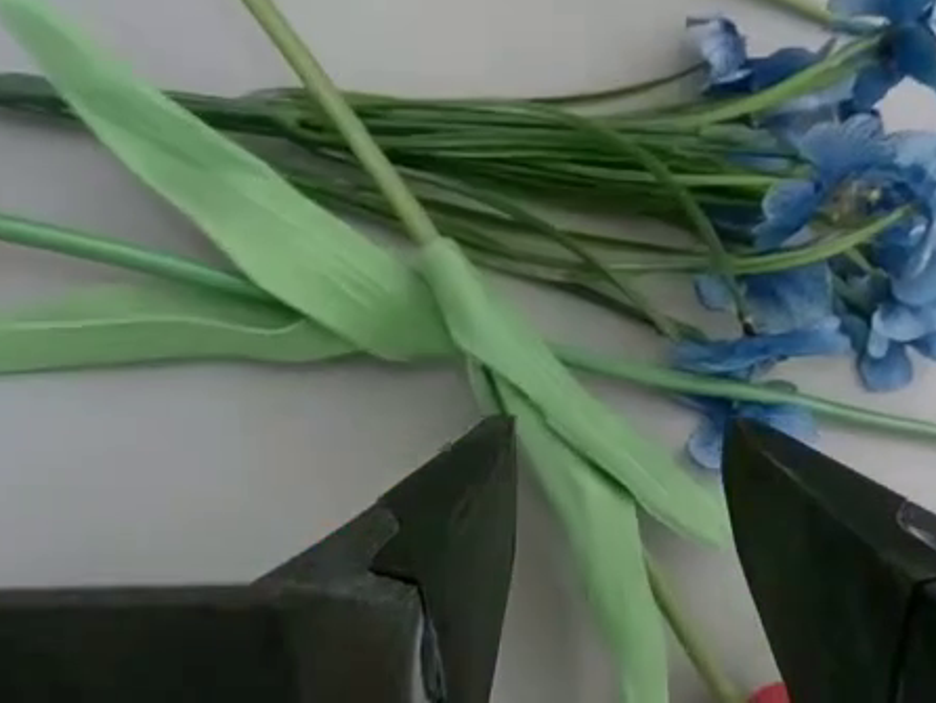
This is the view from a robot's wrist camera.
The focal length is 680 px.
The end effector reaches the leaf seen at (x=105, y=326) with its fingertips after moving 0.09 metres to the left, 0.02 metres up and 0.01 metres forward.
